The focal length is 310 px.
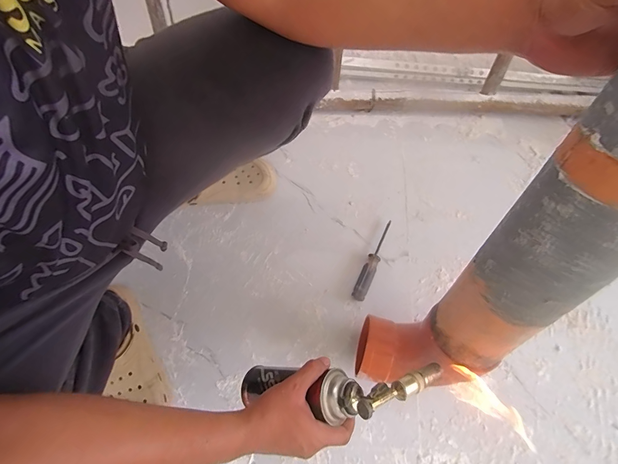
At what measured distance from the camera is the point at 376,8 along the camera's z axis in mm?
287

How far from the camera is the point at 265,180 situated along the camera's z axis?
0.70 m

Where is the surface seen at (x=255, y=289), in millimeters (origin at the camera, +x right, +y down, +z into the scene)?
(-116, 124, 681)

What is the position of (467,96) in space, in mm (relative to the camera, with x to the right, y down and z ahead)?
(390, -335, 775)

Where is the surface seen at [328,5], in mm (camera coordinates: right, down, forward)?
(18, -210, 292)

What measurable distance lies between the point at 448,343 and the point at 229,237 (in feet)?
1.59

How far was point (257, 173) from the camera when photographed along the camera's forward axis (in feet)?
2.30

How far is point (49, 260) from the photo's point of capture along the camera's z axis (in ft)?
0.90

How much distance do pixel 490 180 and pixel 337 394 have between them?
0.65m

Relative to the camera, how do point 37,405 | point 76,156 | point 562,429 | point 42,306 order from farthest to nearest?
point 562,429, point 42,306, point 37,405, point 76,156

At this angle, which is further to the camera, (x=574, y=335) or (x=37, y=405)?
(x=574, y=335)

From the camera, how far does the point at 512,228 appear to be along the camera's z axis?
0.32 metres

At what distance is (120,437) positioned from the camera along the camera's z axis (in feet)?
0.94

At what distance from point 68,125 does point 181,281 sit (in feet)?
1.65

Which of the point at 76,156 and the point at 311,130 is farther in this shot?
the point at 311,130

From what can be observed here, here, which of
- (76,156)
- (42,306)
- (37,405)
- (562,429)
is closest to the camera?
(76,156)

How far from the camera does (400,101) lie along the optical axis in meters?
0.77

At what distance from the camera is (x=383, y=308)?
67.2cm

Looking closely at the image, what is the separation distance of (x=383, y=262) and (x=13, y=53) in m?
0.65

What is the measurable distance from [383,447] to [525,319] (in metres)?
0.42

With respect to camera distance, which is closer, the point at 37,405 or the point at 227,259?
the point at 37,405

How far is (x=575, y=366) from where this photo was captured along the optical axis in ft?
2.12

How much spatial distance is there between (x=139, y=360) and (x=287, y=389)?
0.35 m
